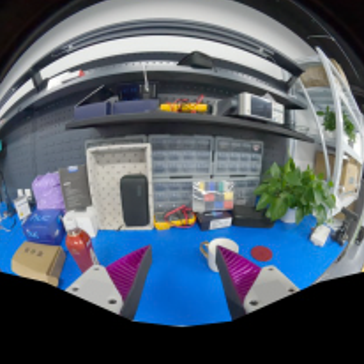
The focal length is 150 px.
Between the potted plant seen at (x=294, y=190) and the small red container seen at (x=78, y=248), how far is it?
(a) 55.8 centimeters (b) 80.9 centimeters

(b) 80.9 centimeters

Can you tell how far the potted plant seen at (x=294, y=190) is from the camera?
(a) 56.5 centimeters (b) 218.5 centimeters (c) 111.1 centimeters

(a) 56.5 centimeters

Say the depth of the blue table seen at (x=179, y=281).
(a) 73.7 centimeters (b) 37.2 centimeters (c) 9.5 centimeters (d) 18.8 centimeters

(b) 37.2 centimeters

What's farther from the viewpoint: the small red container seen at (x=78, y=248) or the surface at (x=166, y=267)?
(a) the small red container seen at (x=78, y=248) (b) the surface at (x=166, y=267)

(b) the surface at (x=166, y=267)

